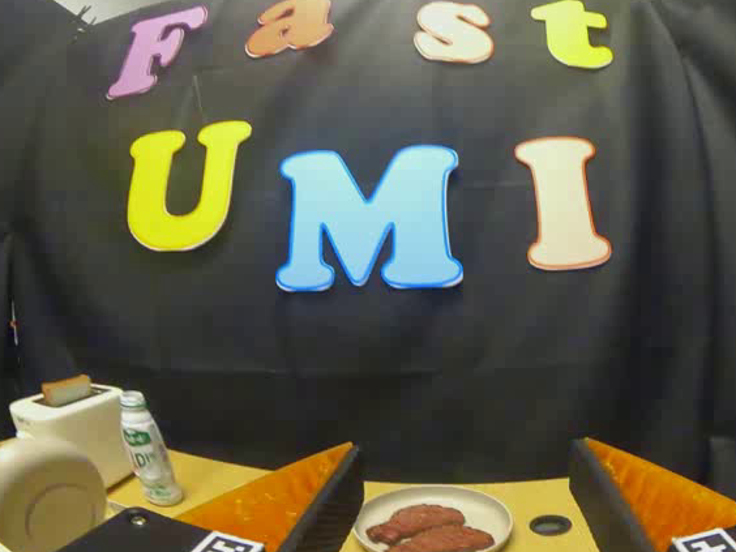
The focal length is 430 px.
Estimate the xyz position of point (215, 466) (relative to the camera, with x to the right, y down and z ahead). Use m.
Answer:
(-0.293, 0.376, 0.660)

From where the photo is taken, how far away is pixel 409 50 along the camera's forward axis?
2.495ft

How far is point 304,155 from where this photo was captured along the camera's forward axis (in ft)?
2.530

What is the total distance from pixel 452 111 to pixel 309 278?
440 millimetres

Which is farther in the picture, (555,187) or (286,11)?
(286,11)

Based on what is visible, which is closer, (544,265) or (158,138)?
(544,265)

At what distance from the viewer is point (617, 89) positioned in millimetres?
682

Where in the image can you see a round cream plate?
(43, 496)

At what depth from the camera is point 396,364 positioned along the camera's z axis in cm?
73.3

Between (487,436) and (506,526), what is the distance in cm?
29.8

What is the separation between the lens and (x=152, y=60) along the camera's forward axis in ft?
2.697

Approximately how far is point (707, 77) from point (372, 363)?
945 mm

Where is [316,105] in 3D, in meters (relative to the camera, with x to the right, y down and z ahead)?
(-0.117, -0.377, 0.775)

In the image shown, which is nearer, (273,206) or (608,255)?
(608,255)

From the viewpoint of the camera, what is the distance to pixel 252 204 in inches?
30.69

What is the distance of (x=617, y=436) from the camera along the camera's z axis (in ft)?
2.133

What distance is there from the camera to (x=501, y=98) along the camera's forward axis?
0.731m

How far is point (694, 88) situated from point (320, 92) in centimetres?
77.8
